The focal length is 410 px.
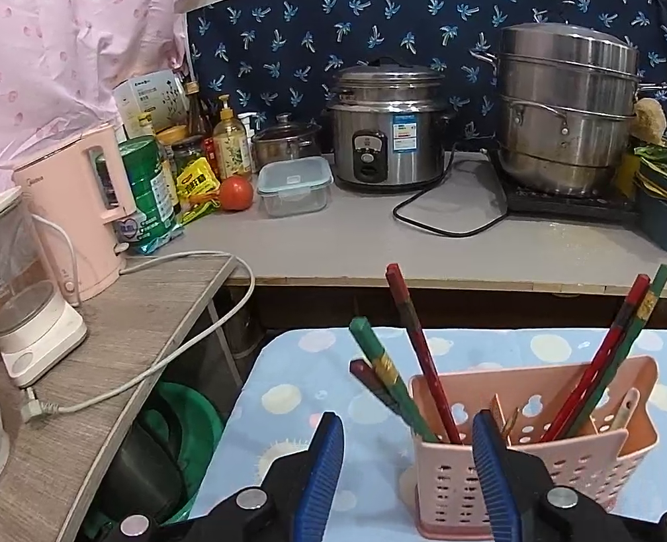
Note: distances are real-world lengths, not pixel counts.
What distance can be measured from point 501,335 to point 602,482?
276mm

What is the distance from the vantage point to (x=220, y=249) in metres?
0.720

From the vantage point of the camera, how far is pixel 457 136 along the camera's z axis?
104.9 centimetres

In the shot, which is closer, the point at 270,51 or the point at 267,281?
the point at 267,281

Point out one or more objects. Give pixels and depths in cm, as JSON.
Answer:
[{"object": "counter", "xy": [537, 255], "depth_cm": 58.6}, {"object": "stacked steel steamer", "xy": [571, 109], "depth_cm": 56.7}, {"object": "pink perforated utensil holder", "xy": [587, 460], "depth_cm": 20.3}, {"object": "beige handle", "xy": [626, 407], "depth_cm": 24.8}, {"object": "rice cooker", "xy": [385, 129], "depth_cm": 75.8}]

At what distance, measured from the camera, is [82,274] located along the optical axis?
1.849 ft

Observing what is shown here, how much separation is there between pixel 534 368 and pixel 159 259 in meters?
0.586

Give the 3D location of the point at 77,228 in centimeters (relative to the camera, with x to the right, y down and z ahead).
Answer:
(-40.4, -7.5, 54.3)

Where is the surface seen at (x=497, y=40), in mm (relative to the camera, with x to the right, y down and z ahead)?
(379, -595, 844)

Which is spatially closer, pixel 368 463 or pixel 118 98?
pixel 368 463

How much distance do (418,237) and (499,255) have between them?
0.458 ft

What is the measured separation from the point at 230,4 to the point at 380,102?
60.5cm

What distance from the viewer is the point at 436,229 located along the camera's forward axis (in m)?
0.673

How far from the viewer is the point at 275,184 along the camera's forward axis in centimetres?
78.0

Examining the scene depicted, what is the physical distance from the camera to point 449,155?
1069 millimetres

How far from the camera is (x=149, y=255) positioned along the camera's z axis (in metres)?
0.736

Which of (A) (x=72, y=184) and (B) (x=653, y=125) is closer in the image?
(A) (x=72, y=184)

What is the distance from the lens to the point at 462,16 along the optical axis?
834mm
